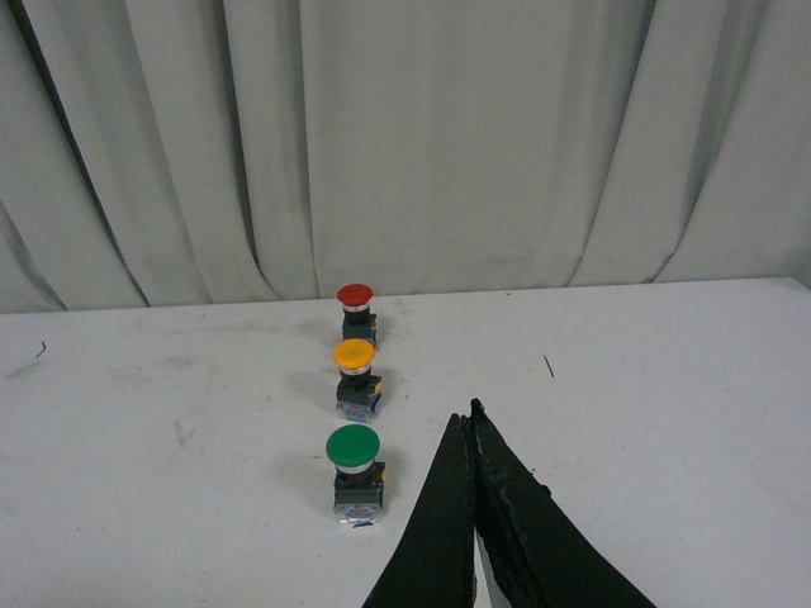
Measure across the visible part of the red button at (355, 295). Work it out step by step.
Physical size ≈ 3.6 cm
Edge pixels: (337, 295), (371, 295)
Size in the image = 371 - 337 = 34 px
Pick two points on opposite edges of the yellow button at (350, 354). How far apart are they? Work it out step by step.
Physical size ≈ 3.6 cm
Edge pixels: (333, 354), (374, 354)
Size in the image = 374 - 333 = 41 px
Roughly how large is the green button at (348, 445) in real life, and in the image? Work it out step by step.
Physical size ≈ 3.7 cm
Edge pixels: (326, 445), (379, 445)
Size in the image = 379 - 326 = 53 px
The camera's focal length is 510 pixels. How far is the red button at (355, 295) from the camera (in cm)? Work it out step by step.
Depth = focal length · physical size / size in the image = 510 · 3.6 / 34 = 54.0 cm
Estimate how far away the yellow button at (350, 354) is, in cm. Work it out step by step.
Depth = focal length · physical size / size in the image = 510 · 3.6 / 41 = 44.8 cm
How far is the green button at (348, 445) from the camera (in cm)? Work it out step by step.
Depth = focal length · physical size / size in the image = 510 · 3.7 / 53 = 35.6 cm
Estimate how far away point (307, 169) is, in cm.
55.7
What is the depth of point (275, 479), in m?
0.426
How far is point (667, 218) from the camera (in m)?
0.605
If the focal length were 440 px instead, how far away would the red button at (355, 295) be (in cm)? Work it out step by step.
Depth = focal length · physical size / size in the image = 440 · 3.6 / 34 = 46.6 cm
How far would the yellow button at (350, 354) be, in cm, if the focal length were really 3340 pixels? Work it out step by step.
Depth = focal length · physical size / size in the image = 3340 · 3.6 / 41 = 293.3 cm
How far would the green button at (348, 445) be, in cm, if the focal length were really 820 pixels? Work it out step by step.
Depth = focal length · physical size / size in the image = 820 · 3.7 / 53 = 57.2 cm
